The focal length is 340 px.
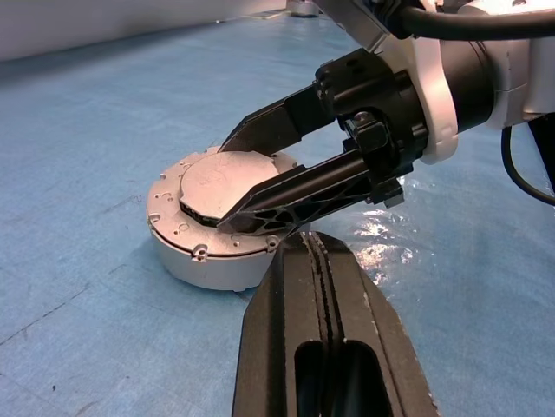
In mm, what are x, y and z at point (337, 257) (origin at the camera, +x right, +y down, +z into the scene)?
(15, 11, 81)

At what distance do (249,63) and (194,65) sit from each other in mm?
84

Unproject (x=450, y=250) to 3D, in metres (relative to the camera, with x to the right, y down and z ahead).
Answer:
(0.110, 0.023, 0.212)

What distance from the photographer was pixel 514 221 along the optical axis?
238 mm

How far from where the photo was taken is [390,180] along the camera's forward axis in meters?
0.15

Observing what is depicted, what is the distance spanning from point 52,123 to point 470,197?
390 millimetres

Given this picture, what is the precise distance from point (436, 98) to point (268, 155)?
0.327ft

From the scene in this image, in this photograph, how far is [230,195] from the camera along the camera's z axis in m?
0.18

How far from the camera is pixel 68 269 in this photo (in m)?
0.19

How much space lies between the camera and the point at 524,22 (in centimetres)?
8.6

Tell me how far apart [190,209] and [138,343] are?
6.7 centimetres

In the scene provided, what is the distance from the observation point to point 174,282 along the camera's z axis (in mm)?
184

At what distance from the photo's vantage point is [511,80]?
136 millimetres

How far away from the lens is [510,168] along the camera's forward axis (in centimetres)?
20.9

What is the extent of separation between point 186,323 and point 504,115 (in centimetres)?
17.3

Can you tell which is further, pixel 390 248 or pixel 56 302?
pixel 390 248

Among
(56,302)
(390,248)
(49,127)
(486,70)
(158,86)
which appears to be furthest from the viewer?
(158,86)

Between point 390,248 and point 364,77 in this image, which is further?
point 390,248

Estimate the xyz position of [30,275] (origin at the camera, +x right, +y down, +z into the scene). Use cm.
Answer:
(-13.4, 3.4, 18.5)

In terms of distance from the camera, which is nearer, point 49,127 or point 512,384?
point 512,384

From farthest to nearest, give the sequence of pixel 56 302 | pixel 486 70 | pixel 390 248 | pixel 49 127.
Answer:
pixel 49 127
pixel 390 248
pixel 56 302
pixel 486 70

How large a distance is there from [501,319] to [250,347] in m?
0.17

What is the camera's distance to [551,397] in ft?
0.47
